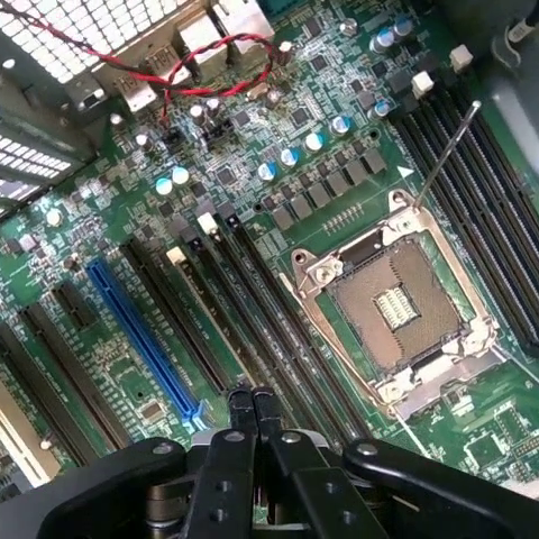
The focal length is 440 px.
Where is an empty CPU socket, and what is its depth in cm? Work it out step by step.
Location: (399, 302)
Opposite edges: (369, 260), (427, 354)
Apparent size = √((427 - 369)² + (354 - 260)²) = 110 px
Actual size ≈ 5.6 cm
Depth = focal length · actual size / apparent size = 440 · 5.6 / 110 = 22.4 cm
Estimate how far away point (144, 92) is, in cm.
20.0
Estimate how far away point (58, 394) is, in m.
0.231
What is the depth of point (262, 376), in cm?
22.5
